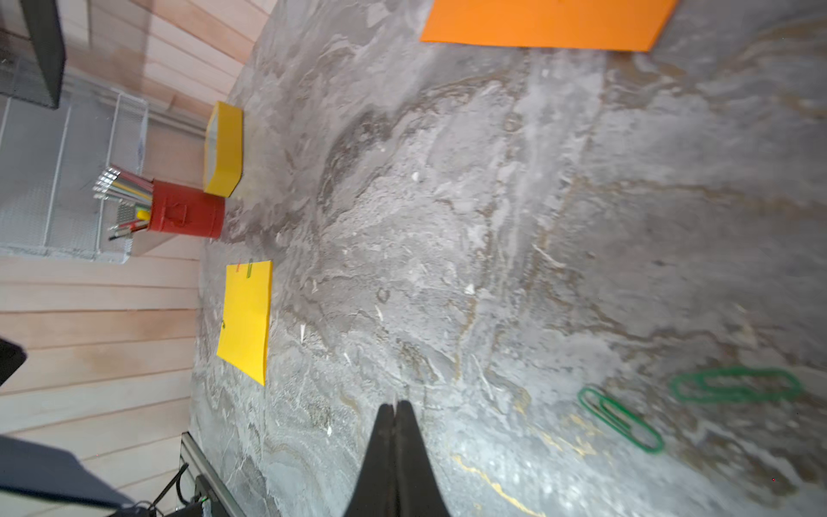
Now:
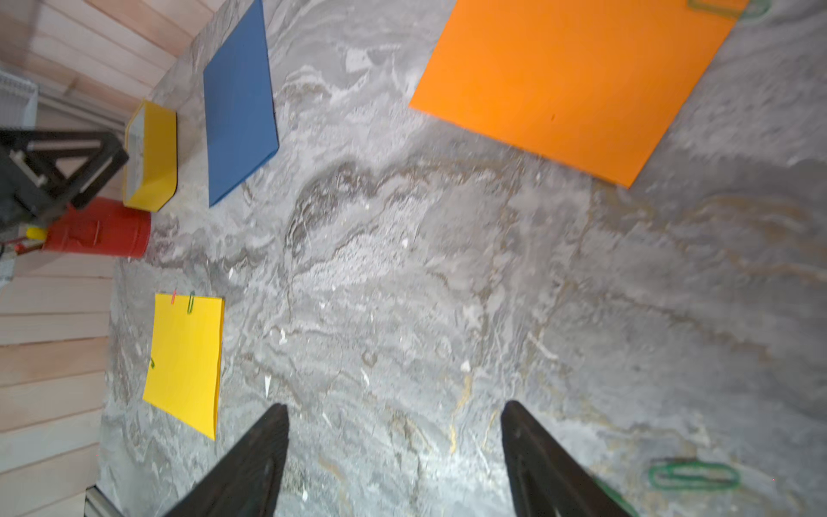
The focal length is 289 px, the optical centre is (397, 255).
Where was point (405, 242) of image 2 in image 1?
[415, 175]
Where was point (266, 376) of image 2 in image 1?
[302, 324]
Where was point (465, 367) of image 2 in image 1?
[469, 290]
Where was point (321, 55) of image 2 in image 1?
[347, 20]
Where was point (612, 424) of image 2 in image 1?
[627, 333]
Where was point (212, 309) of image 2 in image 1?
[263, 271]
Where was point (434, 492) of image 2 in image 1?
[439, 421]
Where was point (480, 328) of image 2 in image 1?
[485, 248]
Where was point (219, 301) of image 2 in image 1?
[268, 263]
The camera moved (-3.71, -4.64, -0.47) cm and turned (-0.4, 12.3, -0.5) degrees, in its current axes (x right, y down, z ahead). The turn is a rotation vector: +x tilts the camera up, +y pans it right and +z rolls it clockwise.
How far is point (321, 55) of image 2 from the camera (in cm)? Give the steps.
In image 1: (347, 20)
Lens distortion: small, but non-square pixels can throw off triangulation
Depth by eye ≈ 28.6 cm
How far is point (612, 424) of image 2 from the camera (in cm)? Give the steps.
In image 1: (627, 333)
Lens distortion: small, but non-square pixels can throw off triangulation
Depth by eye ≈ 13.7 cm
